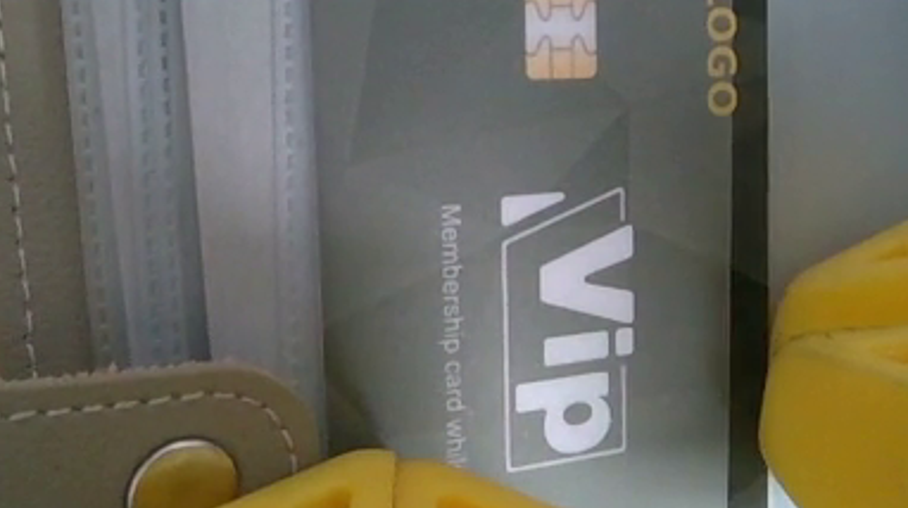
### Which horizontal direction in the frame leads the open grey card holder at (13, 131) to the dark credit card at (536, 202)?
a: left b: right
b

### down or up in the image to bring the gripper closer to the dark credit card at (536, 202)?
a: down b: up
b

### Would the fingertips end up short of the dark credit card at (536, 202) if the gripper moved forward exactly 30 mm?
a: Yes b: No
b

